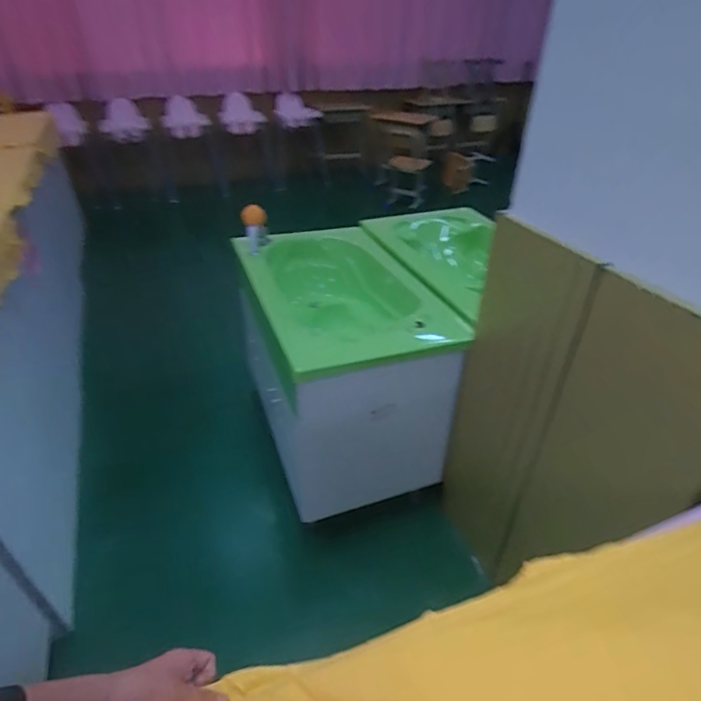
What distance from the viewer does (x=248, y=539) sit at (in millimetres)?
1673

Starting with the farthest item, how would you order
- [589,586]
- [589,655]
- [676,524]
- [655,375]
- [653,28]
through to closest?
1. [655,375]
2. [653,28]
3. [676,524]
4. [589,586]
5. [589,655]

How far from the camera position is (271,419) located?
1.595 m

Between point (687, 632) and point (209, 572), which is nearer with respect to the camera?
point (687, 632)

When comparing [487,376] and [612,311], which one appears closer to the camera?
[612,311]

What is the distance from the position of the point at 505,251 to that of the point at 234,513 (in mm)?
1295

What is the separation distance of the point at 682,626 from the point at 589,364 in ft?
1.787

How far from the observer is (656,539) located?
609 millimetres

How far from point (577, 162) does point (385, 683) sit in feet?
3.399

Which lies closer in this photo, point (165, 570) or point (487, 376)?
point (487, 376)

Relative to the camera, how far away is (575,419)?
3.499ft

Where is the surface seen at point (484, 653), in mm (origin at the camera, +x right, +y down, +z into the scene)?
(150, 337, 510)

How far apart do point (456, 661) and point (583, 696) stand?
5.14 inches

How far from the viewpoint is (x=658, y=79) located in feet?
2.835

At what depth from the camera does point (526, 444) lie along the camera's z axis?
125.0 centimetres

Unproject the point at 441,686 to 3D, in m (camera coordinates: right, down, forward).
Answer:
(0.096, 0.356, 0.486)

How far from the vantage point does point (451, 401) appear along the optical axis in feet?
4.811

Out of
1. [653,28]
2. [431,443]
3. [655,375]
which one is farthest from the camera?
[431,443]

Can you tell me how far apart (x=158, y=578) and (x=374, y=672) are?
1.416 m

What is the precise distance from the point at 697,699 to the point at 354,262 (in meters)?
1.415

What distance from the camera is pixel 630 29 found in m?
0.805

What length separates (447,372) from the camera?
4.560ft

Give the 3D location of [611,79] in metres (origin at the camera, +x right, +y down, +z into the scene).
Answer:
(0.499, -0.517, 0.875)
